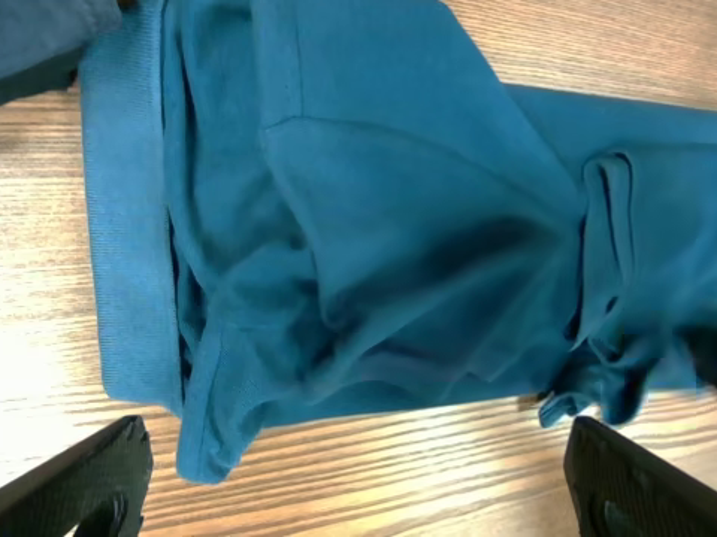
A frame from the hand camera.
> The cloth at (402, 233), left of the hand or right of it?
right
> Along the gripper's pointing direction, how far is the fingertip plane from the cloth at (402, 233)? No need to be exact.
0.17 m
